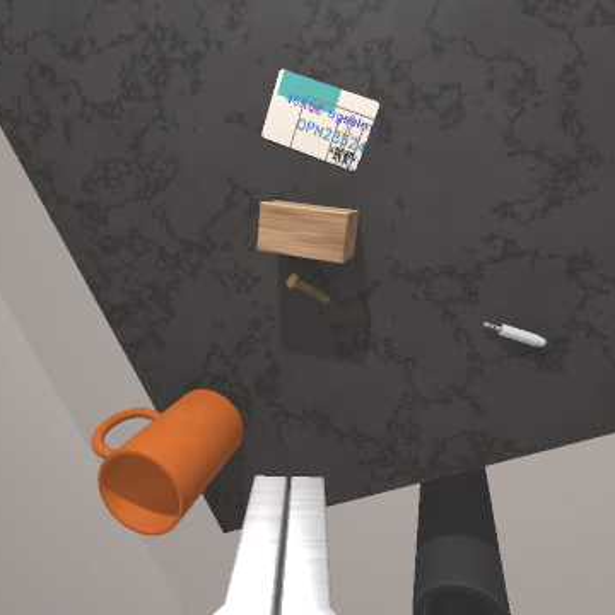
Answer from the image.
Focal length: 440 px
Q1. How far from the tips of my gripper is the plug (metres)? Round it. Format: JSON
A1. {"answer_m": 0.29}

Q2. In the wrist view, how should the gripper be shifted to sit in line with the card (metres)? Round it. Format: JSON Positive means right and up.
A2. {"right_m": 0.00, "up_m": 0.05}

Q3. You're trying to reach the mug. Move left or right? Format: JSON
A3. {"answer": "left"}

